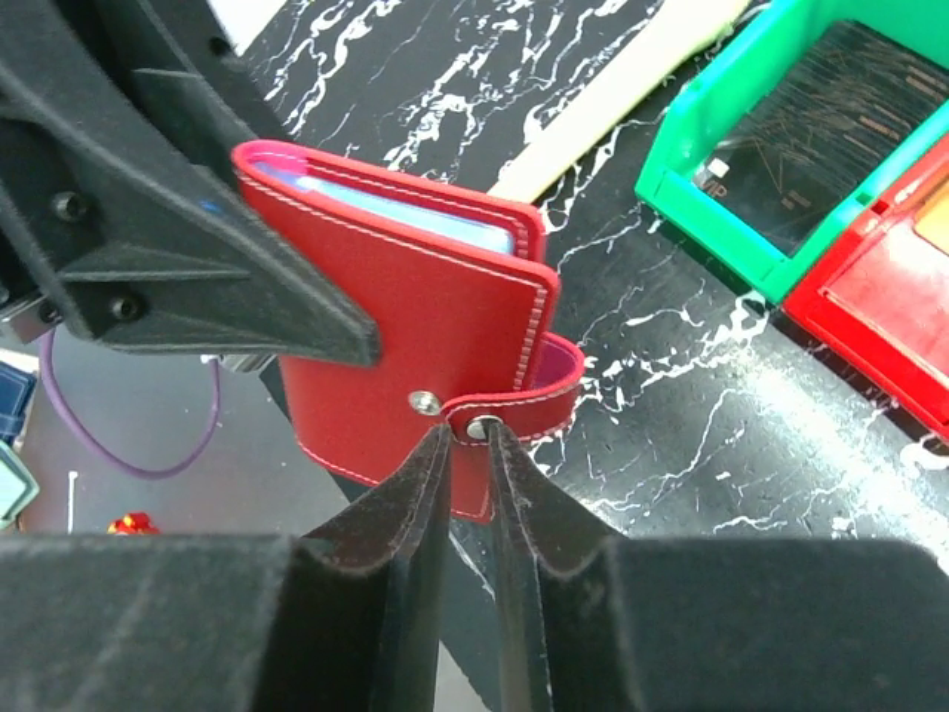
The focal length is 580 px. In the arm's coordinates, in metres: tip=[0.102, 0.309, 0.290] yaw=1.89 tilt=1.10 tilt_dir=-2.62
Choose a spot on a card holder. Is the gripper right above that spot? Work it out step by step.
Card holder: pixel (463, 312)
Where the gripper would land: (469, 439)
Error right in the picture ≈ 0.009 m
Error up in the picture ≈ 0.025 m
Picture right, in the arm's axes = (cos(yaw), sin(yaw)) = (cos(1.89), sin(1.89)) = (-0.314, 0.949)
Picture up, in the arm's axes = (-sin(yaw), cos(yaw)) = (-0.949, -0.314)
Move = error right · picture right + error up · picture up = 0.009 · (-0.314, 0.949) + 0.025 · (-0.949, -0.314) = (-0.027, 0.001) m
Target = tip + move = (0.102, 0.309) + (-0.027, 0.001) = (0.075, 0.310) m
Length of the move = √((-0.027)² + 0.001²) = 0.027 m
Lined up (within 0.02 m)? 0.027 ≥ 0.02, so no
